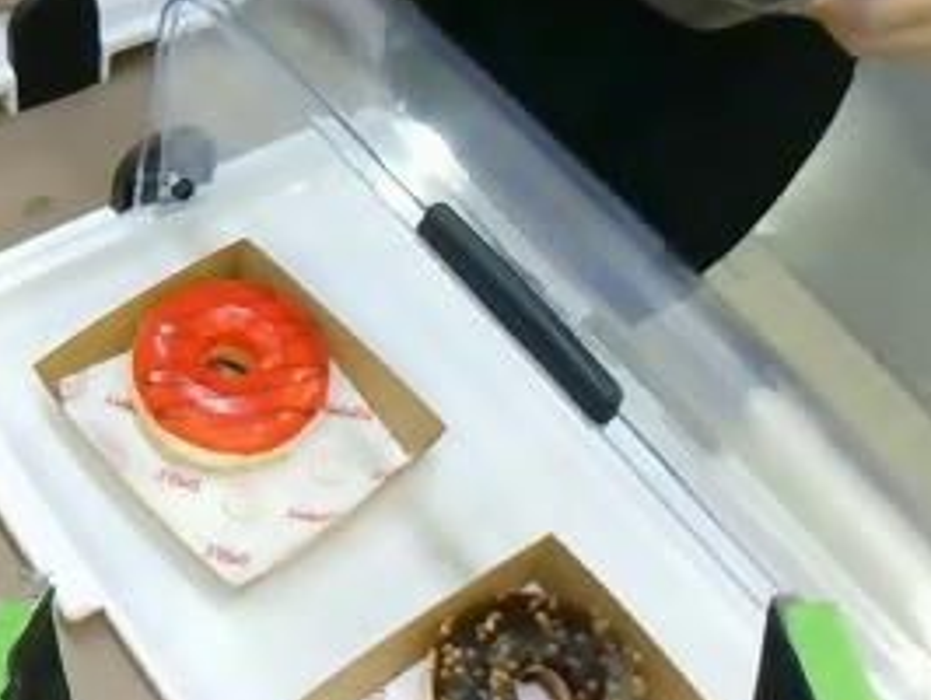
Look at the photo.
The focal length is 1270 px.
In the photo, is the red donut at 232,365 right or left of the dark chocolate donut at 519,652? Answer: left
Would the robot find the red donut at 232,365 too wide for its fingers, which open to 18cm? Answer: No
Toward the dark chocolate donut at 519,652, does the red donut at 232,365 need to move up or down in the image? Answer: down
